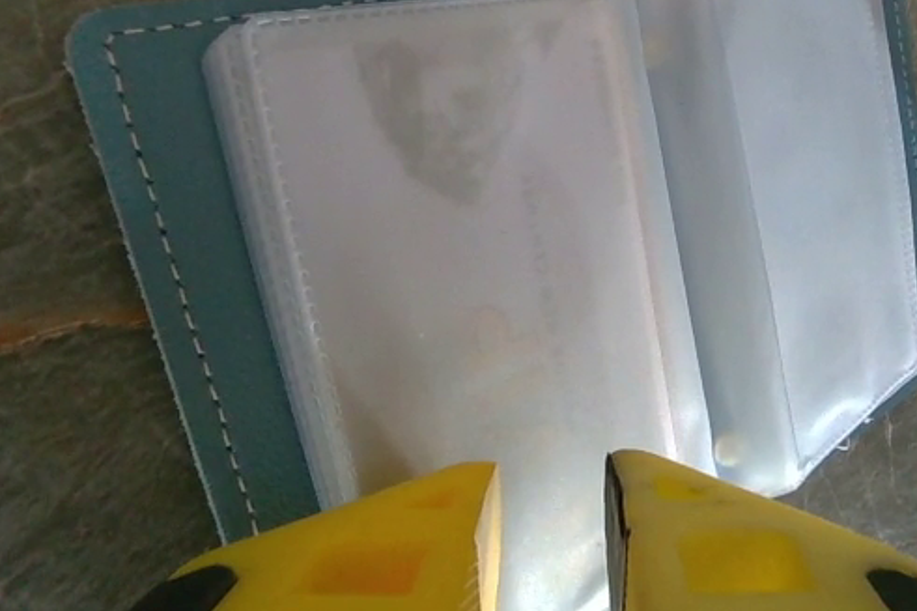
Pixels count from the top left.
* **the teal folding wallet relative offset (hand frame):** left 5cm, then up 5cm, then forward 1cm
